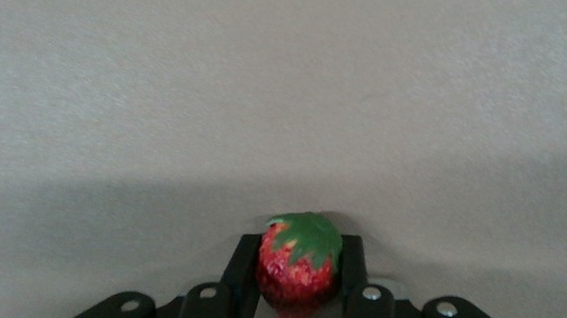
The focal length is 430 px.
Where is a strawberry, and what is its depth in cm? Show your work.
Pixel: (300, 248)
Edges: (258, 265), (338, 270)
Span in the image = √((338 − 258)² + (270 − 265)²) = 80 px
Physical span ≈ 2.5 cm
Distance from the camera = focal length × physical span ÷ span in the image = 430 × 2.5 ÷ 80 = 13.4 cm
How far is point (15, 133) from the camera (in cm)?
17.0
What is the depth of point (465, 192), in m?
0.155
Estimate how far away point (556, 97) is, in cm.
15.5
